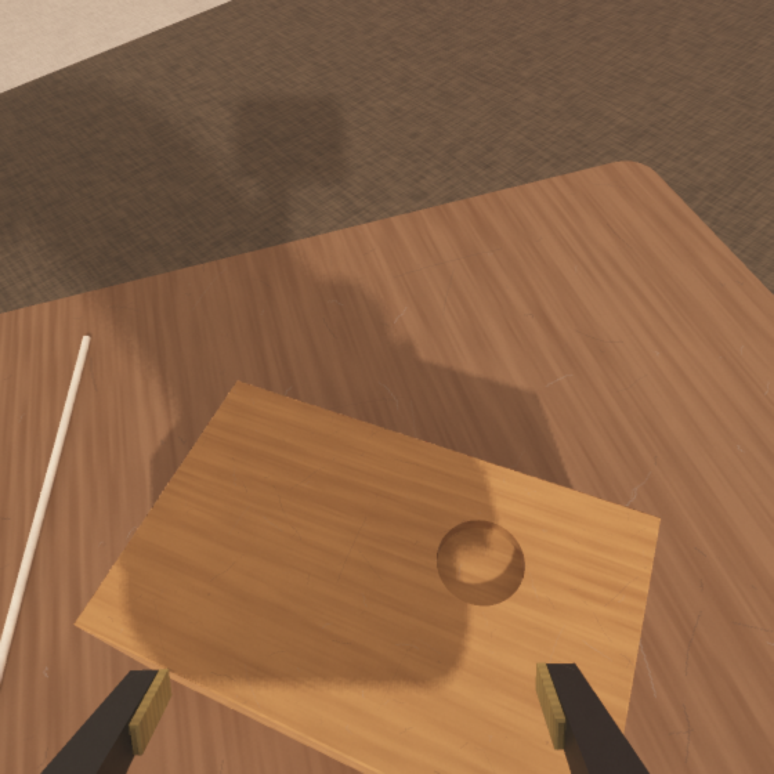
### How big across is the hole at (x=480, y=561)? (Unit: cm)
2.2

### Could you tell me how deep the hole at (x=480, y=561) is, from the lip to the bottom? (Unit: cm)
0.5

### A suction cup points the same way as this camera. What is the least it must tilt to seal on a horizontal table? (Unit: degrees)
36

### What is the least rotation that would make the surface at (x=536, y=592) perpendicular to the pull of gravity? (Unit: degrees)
0

